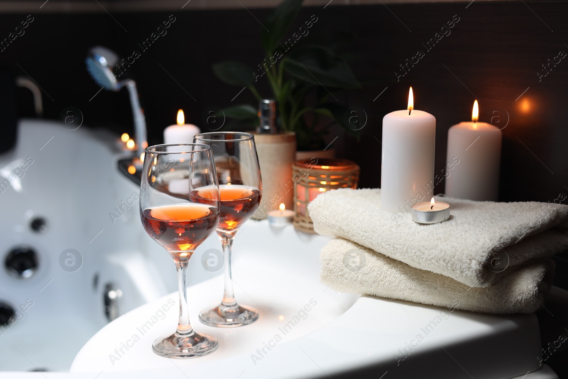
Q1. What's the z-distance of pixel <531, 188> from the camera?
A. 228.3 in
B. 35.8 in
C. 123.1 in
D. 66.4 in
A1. B

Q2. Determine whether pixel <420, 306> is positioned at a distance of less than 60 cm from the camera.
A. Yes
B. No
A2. B

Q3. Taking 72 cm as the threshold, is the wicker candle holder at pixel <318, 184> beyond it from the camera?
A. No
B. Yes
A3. B

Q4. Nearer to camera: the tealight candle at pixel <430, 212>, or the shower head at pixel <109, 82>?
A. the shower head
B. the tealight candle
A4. B

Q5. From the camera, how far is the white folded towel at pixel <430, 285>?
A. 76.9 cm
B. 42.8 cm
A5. A

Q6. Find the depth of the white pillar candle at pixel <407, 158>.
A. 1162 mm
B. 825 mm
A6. B

